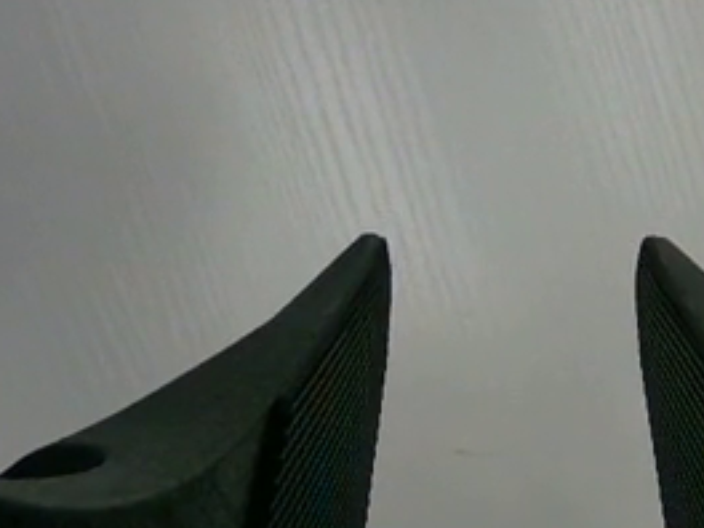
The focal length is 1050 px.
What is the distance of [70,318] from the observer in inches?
11.95

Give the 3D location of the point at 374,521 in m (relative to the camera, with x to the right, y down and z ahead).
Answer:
(0.008, 0.079, 0.338)

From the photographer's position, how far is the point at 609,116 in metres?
0.328

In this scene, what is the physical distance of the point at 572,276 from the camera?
1.105 feet

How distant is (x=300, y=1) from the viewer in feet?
0.978

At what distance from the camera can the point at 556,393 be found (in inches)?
13.56

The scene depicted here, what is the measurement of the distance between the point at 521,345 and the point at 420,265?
44mm

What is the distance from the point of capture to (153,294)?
30.7 centimetres

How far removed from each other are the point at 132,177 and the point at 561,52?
133 millimetres

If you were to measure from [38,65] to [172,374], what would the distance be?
93mm

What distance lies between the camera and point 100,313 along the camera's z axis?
0.305 metres

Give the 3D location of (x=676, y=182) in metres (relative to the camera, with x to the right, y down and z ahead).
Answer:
(0.108, -0.027, 0.339)

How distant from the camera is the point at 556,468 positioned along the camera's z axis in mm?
350

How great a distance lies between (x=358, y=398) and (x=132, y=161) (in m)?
0.190

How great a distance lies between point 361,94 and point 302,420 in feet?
0.731

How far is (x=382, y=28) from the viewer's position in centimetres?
30.5

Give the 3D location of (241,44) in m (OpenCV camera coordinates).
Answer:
(-0.030, -0.062, 0.297)

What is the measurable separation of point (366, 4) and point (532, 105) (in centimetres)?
6.1
